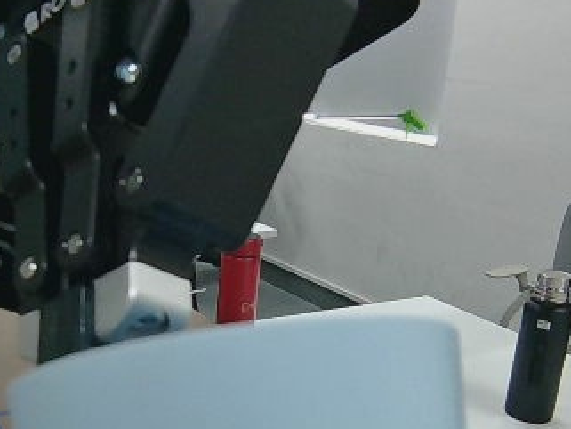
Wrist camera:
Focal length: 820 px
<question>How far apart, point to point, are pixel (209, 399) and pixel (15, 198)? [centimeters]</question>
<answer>About 9.4 cm</answer>
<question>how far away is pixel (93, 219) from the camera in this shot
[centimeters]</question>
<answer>About 16.0 cm</answer>
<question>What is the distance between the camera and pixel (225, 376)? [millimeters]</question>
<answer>About 113 mm</answer>
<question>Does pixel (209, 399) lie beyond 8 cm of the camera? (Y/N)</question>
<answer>Y</answer>
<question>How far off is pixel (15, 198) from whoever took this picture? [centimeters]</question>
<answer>About 18.6 cm</answer>
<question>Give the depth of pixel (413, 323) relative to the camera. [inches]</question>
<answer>About 4.9 in</answer>
